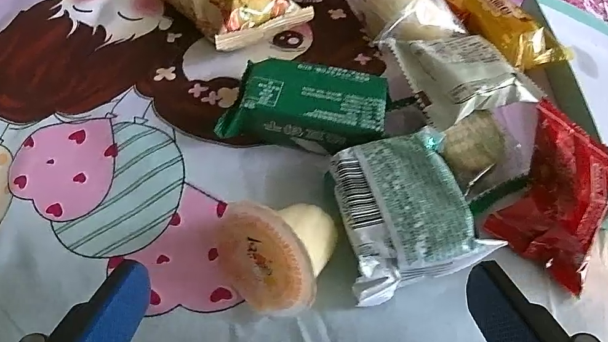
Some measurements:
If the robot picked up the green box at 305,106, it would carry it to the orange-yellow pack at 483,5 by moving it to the right in the frame.
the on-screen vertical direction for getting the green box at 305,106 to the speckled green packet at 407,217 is down
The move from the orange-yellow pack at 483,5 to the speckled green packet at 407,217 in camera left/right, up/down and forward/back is 8.6cm left, 13.1cm down and 8.8cm back.
